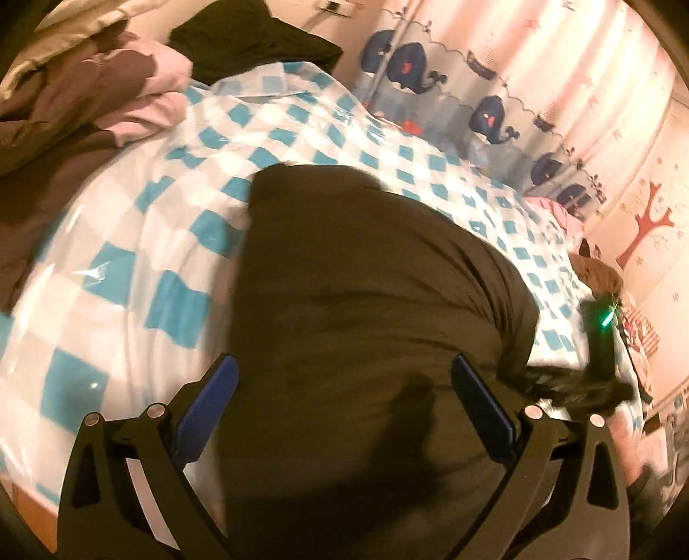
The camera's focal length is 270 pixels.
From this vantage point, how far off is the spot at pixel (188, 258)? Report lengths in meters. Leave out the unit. 0.224
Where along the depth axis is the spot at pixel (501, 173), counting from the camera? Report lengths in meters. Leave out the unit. 1.052
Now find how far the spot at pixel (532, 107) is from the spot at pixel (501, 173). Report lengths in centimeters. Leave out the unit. 39.8
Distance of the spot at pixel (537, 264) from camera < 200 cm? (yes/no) Yes
